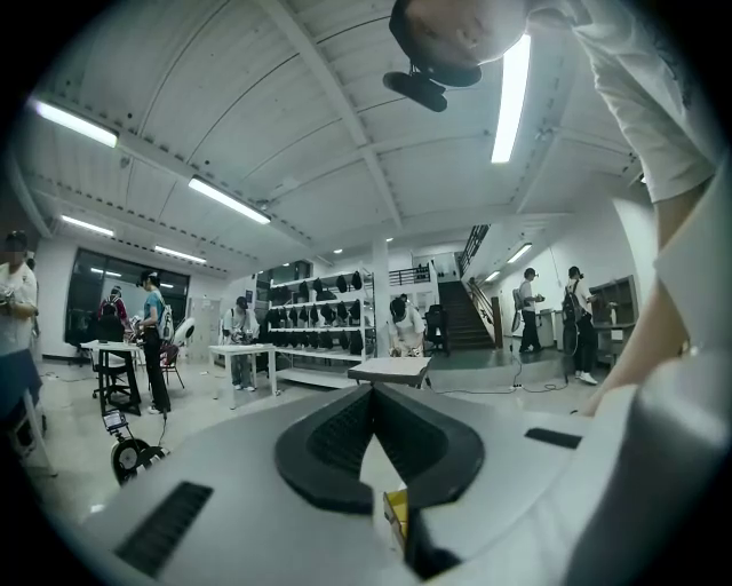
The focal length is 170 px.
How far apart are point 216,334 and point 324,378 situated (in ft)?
12.431

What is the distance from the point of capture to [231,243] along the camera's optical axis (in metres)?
3.126

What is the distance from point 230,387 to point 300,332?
50.80 inches

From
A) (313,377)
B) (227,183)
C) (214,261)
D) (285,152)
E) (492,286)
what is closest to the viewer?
(285,152)

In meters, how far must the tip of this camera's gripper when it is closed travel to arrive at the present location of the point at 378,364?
1.651

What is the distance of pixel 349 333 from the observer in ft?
8.127

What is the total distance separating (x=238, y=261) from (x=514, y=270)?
291.70 inches

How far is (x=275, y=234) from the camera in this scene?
302.7cm

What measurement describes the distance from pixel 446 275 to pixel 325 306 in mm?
3906

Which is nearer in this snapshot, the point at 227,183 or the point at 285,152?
the point at 285,152

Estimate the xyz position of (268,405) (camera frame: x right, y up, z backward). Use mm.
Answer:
(-1255, -1423, -1782)

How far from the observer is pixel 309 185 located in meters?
2.001

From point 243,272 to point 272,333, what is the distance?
9.282ft

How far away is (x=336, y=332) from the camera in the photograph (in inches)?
98.30

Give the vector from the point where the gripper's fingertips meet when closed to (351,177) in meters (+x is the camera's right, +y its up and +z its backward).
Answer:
(-0.205, 1.515, -1.825)

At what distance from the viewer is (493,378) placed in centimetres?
213.1

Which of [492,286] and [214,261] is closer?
[214,261]

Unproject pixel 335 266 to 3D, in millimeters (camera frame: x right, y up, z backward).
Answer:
(-1015, 883, -5441)

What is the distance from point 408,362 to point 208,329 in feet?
16.825

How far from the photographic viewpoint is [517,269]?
3879mm

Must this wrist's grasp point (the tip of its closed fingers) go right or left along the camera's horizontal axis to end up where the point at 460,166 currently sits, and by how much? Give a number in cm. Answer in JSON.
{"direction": "right", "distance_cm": 113.5}

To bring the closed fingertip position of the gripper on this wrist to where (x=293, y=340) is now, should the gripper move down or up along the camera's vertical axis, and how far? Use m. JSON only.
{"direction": "down", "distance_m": 0.727}

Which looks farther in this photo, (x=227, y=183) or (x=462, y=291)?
(x=462, y=291)

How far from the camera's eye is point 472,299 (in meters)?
4.348

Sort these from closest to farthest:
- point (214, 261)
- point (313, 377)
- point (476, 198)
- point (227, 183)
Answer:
1. point (227, 183)
2. point (476, 198)
3. point (313, 377)
4. point (214, 261)

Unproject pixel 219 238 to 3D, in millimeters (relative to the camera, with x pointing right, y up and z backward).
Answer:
(-3078, 1143, -2843)

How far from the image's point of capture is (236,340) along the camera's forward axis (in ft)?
8.290
